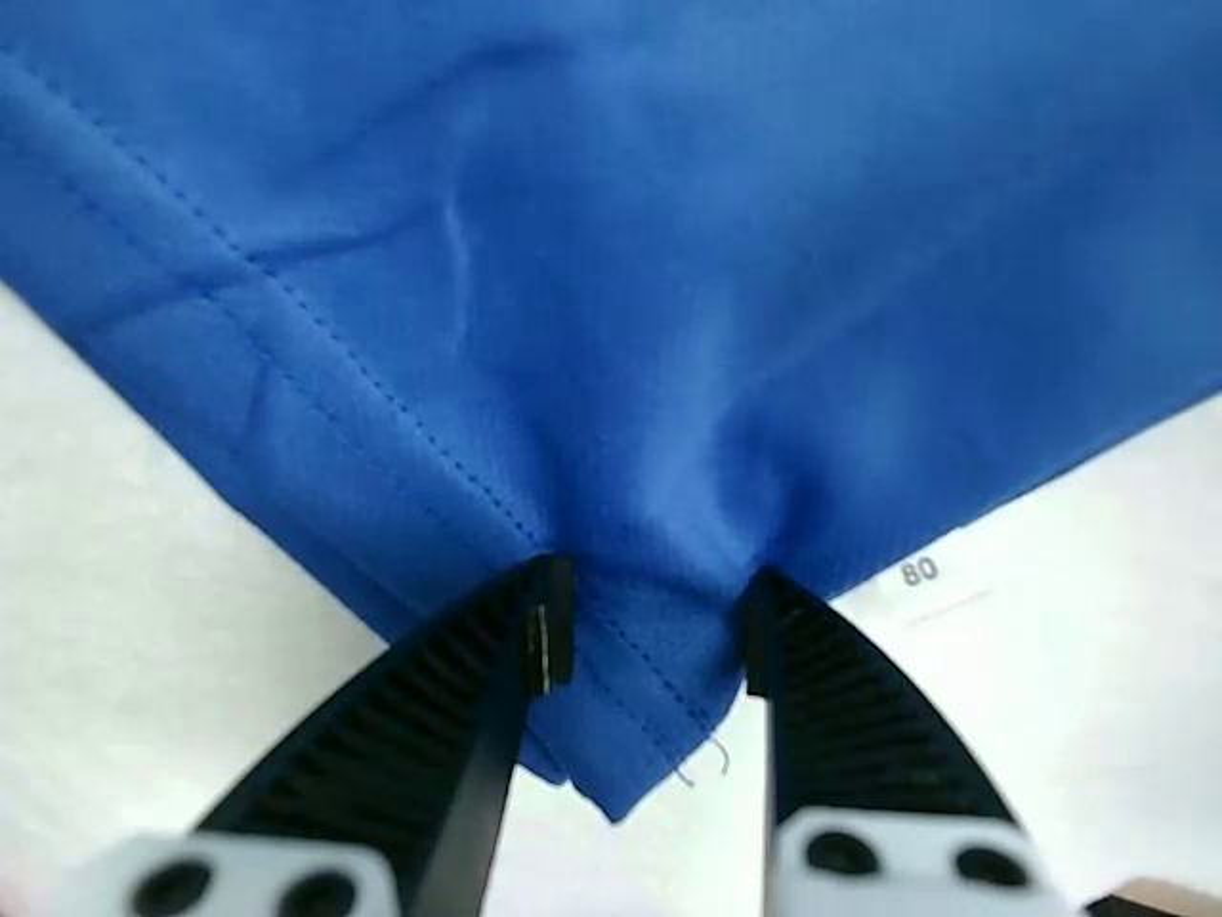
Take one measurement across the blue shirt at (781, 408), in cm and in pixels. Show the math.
True size ≈ 13.8 cm
Opposite edges: (138, 408), (1179, 408)
Apparent size = 1179 − 138 = 1041 px
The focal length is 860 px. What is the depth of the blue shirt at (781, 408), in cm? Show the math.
Distance = focal length × true size ÷ apparent size = 860 × 13.8 ÷ 1041 = 11.4 cm
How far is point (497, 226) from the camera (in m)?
0.11
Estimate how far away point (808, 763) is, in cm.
8.6
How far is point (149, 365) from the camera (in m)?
0.11
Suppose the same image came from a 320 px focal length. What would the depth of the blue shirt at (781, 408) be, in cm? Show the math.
Distance = focal length × true size ÷ apparent size = 320 × 13.8 ÷ 1041 = 4.2 cm
